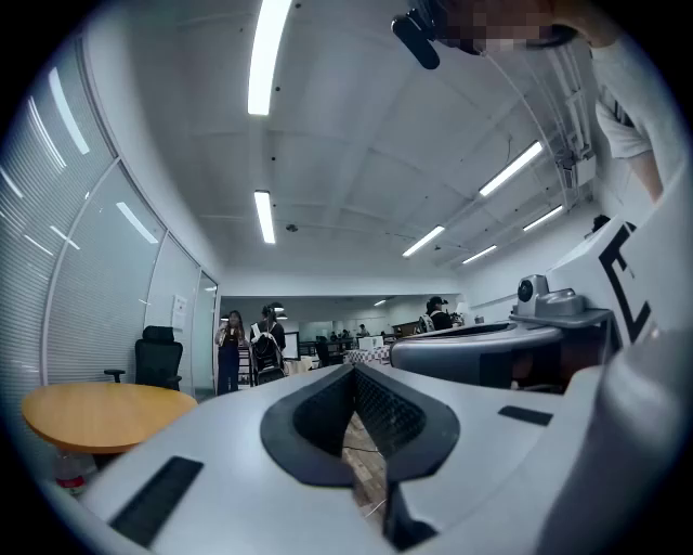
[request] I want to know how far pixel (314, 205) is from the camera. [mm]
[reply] around 3168 millimeters
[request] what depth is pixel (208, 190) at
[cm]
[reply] around 214.5 centimeters
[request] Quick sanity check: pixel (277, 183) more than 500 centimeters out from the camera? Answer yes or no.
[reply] no
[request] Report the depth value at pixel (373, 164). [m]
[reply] around 2.414 meters
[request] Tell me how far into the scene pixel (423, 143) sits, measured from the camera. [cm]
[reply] around 201.2 centimeters
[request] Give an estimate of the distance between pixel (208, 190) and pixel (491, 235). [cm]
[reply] around 714.9 centimeters
